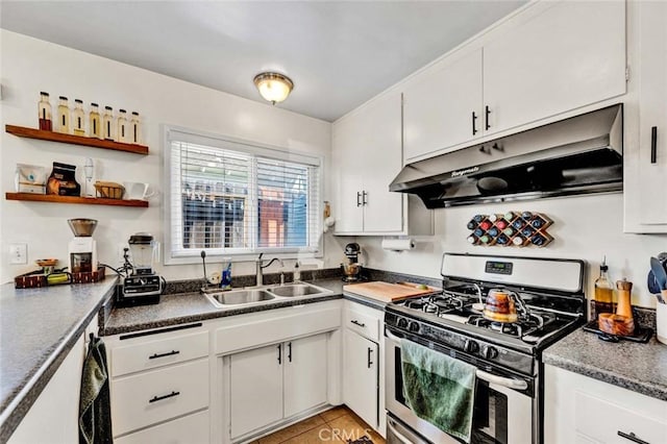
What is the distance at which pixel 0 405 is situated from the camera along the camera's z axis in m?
0.49

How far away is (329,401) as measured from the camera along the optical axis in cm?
221

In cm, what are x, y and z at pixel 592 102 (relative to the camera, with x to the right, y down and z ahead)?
(113, -52, 127)

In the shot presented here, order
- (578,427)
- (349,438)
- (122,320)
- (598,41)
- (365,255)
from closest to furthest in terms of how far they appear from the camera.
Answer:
(578,427)
(598,41)
(122,320)
(349,438)
(365,255)

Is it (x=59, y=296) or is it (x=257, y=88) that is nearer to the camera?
(x=59, y=296)

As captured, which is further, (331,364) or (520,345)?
(331,364)

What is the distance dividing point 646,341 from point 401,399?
1129 mm

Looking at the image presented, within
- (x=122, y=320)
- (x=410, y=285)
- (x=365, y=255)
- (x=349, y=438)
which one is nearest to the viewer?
(x=122, y=320)

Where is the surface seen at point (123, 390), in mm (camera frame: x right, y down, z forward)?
(-1047, 839, 1456)

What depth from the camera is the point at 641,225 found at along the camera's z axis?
1151 mm

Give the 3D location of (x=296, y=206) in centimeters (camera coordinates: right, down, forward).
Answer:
(-36, -15, 285)

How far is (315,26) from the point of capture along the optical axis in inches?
63.9

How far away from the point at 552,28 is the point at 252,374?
99.5 inches

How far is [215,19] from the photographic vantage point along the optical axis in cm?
157

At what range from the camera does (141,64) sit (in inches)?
79.6

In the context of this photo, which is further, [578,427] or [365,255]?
[365,255]

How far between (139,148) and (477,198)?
2318mm

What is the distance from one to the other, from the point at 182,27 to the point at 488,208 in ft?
7.02

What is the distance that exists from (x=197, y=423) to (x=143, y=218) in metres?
1.37

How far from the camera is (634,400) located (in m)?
0.91

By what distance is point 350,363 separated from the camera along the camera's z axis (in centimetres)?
214

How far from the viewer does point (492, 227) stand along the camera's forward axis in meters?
1.85

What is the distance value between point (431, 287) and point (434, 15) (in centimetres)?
176
